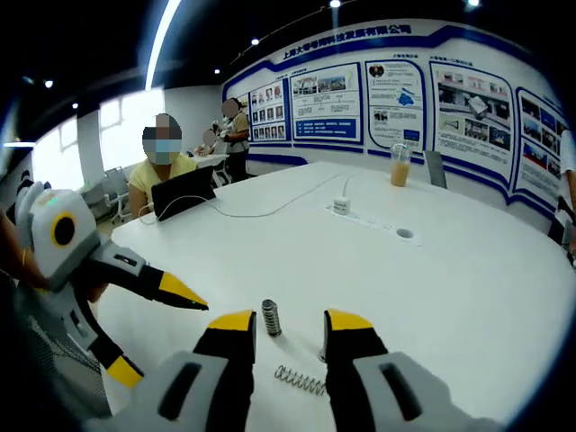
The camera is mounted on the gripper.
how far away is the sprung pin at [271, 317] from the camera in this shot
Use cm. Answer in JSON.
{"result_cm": 17.3}
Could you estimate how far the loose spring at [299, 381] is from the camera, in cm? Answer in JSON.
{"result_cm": 13.6}
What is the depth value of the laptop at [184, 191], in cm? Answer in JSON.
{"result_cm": 54.4}
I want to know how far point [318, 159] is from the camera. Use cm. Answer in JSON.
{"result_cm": 264.5}
